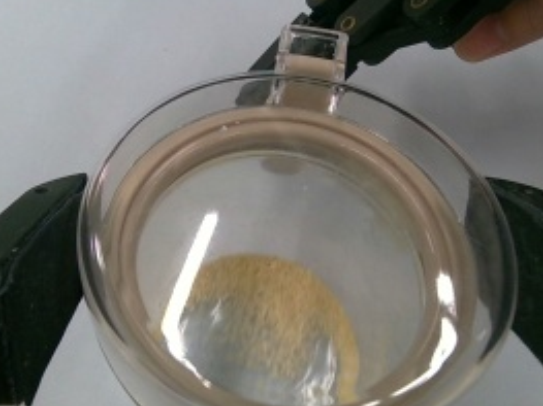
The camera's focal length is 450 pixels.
Pixel 7,277 closer than 30 millimeters to the lens?
Answer:
no
Pixel 446,268 closer than 53 millimeters to the lens?
Answer:
no
Pixel 143,194 closer than 40 millimeters to the lens?
Answer:
no
Pixel 378,141 closer than 150 millimeters to the lens?
Answer:
yes
